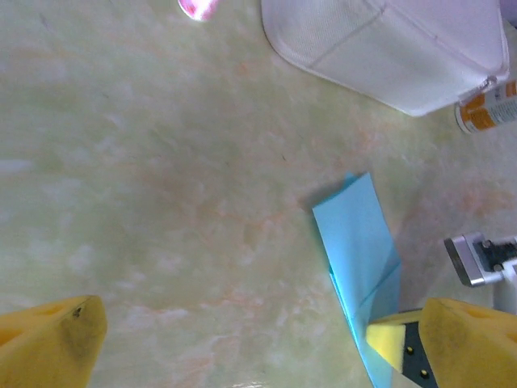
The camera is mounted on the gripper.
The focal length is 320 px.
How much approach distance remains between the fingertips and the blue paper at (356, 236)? 17.2 cm
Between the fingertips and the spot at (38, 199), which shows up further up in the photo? the spot at (38, 199)
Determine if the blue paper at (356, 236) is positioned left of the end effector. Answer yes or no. no
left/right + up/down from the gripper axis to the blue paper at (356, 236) right by 8.7 cm and down by 10.6 cm
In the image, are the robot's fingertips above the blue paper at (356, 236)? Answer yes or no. no
